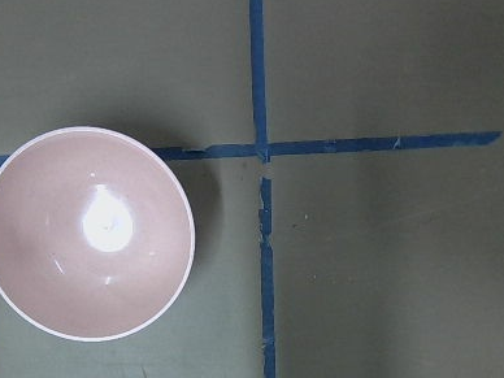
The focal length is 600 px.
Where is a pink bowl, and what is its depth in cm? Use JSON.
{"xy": [88, 234], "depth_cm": 47.9}
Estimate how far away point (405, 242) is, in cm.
48.1
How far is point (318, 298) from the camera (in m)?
0.491
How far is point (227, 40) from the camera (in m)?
0.458
